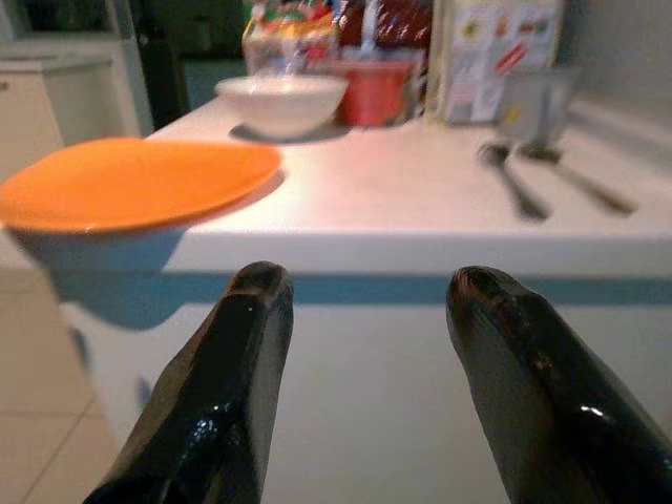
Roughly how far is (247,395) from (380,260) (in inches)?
9.08

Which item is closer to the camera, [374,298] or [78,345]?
[374,298]

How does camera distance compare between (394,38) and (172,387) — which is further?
(394,38)

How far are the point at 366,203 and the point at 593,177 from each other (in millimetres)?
203

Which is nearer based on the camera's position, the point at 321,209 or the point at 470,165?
the point at 321,209

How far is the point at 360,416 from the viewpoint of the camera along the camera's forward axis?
14.96 inches

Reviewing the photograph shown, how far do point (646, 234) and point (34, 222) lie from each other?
0.39m

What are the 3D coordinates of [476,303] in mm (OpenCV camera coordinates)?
(27, 11, 83)

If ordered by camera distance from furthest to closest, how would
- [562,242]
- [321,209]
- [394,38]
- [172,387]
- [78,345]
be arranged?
[394,38], [78,345], [321,209], [562,242], [172,387]

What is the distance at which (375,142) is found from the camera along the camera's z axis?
0.49 m

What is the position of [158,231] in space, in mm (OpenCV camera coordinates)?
(-119, -10, 281)

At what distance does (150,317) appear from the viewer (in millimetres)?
340

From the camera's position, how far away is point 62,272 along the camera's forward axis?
12.83 inches

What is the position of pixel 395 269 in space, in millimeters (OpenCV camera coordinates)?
(40, 15, 289)

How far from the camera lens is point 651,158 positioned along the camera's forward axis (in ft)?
1.24

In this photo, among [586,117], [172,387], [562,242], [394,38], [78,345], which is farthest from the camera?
[394,38]

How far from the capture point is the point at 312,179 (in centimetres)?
37.9

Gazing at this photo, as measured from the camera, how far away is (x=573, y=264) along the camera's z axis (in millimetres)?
279

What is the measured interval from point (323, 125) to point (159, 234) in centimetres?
34.4

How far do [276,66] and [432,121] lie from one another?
233mm

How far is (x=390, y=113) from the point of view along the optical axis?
543 mm

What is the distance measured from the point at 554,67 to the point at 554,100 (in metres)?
0.08

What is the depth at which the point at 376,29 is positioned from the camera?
583mm
